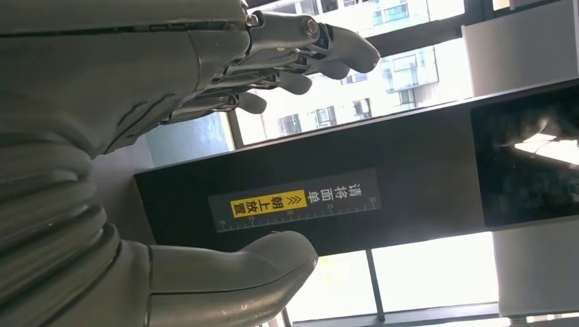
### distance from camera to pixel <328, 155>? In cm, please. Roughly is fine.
Roughly 31 centimetres.

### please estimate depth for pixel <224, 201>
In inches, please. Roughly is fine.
Looks like 13 inches.

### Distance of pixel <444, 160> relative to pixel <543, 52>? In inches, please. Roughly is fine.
Estimated: 47 inches.

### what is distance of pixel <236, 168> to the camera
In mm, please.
Around 324 millimetres.

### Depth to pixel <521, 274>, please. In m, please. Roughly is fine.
It's roughly 1.18 metres from the lens.

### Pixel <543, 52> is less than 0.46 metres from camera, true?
nope

